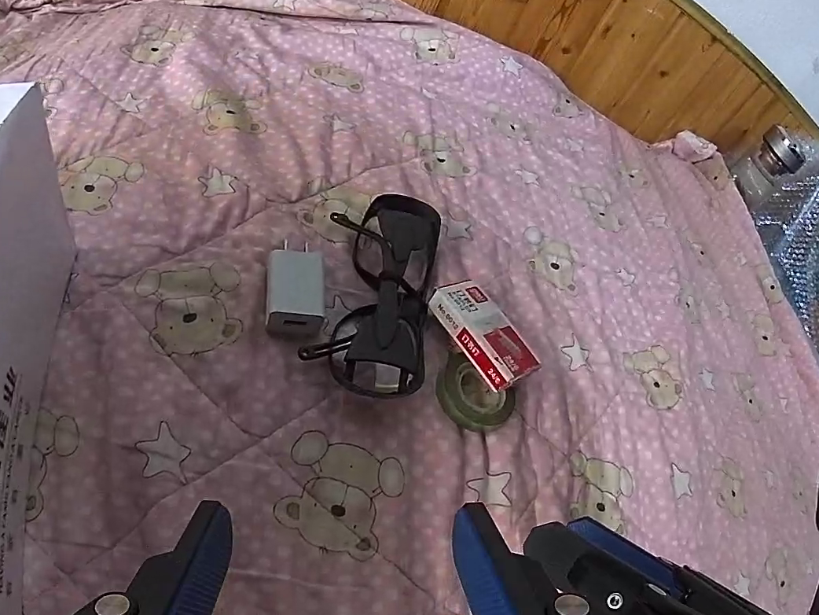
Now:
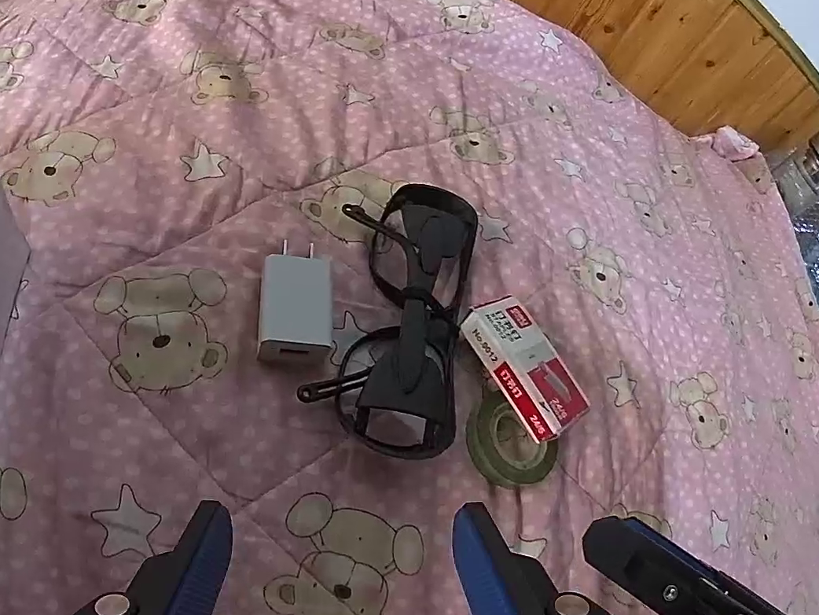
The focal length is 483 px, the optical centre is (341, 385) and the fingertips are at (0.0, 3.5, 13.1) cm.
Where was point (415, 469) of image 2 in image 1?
[394, 411]
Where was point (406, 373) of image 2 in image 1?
[383, 335]
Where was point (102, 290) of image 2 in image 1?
[141, 280]
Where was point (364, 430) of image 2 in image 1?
[351, 380]
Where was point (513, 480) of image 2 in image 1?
[478, 423]
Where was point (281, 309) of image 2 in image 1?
[283, 292]
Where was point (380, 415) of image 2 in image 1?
[364, 369]
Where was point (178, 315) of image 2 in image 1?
[202, 298]
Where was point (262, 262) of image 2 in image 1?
[267, 256]
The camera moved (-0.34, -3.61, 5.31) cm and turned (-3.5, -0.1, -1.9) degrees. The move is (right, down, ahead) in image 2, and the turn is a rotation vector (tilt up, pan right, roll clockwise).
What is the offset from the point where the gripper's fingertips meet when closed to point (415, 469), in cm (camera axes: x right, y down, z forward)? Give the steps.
Match in image 1: (394, 411)
Lens distortion: small
Without the rotation = (394, 411) rotated by (3.5, 0.1, 1.9) degrees = (394, 383)
Disparity in y = 383 - 469 = -86 px
Pixels from centre = 383 - 385 = -2 px
Depth = (focal length * move down - pixels from centre * move ahead) / disparity = (483 * (-3.61) - (-2) * 5.31) / (-86) = (-1743.63 - (-10.62)) / (-86) = -1733.01 / (-86) = 20.2 cm
Right of the camera = (x - centre x) * depth / focal length = (415 - 341) * 20.2 / 483 = 3.1 cm
Down from the camera = (y - centre y) * depth / focal length = (469 - 385) * 20.2 / 483 = 3.5 cm
From the fingertips = (right, down, depth) - fingertips = (3.1, 3.5, 20.2) - (0.0, 3.5, 13.1) = (3.1, 0.0, 7.1) cm
Would closing now pinch that exact spot? no
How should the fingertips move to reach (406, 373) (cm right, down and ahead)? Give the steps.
Match in image 1: (383, 335)
Lens distortion: small
Without the rotation = (383, 335) rotated by (3.5, 0.1, 1.9) degrees = (386, 306)
Disparity in y = 306 - 373 = -67 px
Pixels from centre = 306 - 385 = -79 px
Depth = (focal length * move down - pixels from centre * move ahead) / disparity = (483 * (-3.61) - (-79) * 5.31) / (-67) = (-1743.63 - (-419.49)) / (-67) = -1324.14 / (-67) = 19.8 cm
Right of the camera = (x - centre x) * depth / focal length = (406 - 341) * 19.8 / 483 = 2.7 cm
Down from the camera = (y - centre y) * depth / focal length = (373 - 385) * 19.8 / 483 = -0.5 cm
From the fingertips = (right, down, depth) - fingertips = (2.7, -0.5, 19.8) - (0.0, 3.5, 13.1) = (2.7, -4.0, 6.7) cm
Would closing now pinch that exact spot? no
